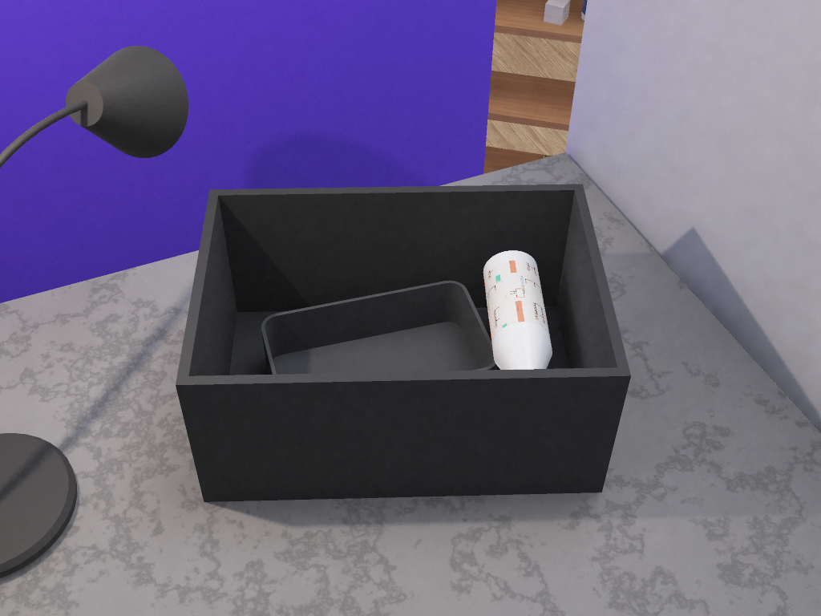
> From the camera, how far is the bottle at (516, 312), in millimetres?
Roughly 969 mm
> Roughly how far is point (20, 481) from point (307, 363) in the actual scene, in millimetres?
Roughly 304 mm
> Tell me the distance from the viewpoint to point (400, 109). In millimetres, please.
Roughly 1491 mm
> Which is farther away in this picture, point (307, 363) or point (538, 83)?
Point (538, 83)
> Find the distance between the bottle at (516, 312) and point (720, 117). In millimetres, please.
Roughly 302 mm
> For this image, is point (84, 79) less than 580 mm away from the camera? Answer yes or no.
No
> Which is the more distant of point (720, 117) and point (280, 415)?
Point (720, 117)
